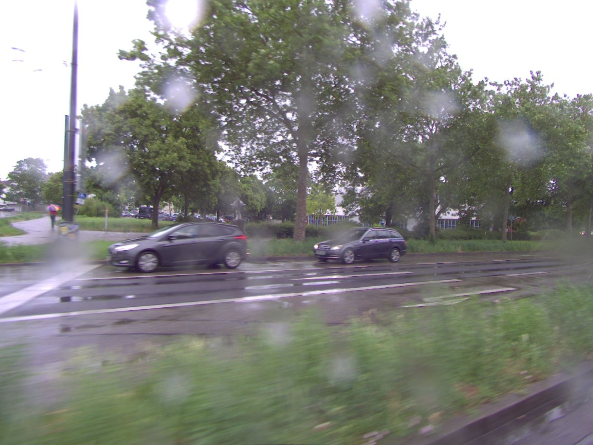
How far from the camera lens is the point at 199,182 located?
107ft

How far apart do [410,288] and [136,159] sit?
2673 centimetres

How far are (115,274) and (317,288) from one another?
515 centimetres

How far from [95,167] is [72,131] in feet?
66.4

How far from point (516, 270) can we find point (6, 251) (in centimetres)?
1716

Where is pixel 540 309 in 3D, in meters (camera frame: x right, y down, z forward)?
(3.14, 1.09, 4.78)

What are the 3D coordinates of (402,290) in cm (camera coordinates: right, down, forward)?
(242, 149, 843)

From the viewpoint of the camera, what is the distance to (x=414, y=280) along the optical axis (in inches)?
388

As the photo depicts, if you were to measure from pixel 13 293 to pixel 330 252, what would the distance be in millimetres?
10405

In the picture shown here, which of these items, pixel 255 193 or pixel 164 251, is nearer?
pixel 164 251

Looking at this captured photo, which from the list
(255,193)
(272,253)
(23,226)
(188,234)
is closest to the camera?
(188,234)

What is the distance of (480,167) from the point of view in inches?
1212

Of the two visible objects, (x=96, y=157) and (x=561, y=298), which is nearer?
(x=561, y=298)

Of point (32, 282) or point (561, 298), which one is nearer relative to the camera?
point (561, 298)

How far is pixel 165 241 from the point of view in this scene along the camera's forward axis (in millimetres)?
10517

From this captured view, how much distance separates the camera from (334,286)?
854 cm

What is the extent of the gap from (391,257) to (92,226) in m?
24.0

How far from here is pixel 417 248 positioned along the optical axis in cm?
2189

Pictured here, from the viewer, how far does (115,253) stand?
9864 mm

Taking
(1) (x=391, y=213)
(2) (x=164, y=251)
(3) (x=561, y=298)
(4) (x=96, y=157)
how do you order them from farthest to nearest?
(1) (x=391, y=213)
(4) (x=96, y=157)
(2) (x=164, y=251)
(3) (x=561, y=298)

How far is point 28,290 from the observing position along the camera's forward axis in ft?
22.4

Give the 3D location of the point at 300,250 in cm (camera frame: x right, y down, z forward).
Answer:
(18, 125, 1688)

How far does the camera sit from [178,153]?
35.3 m
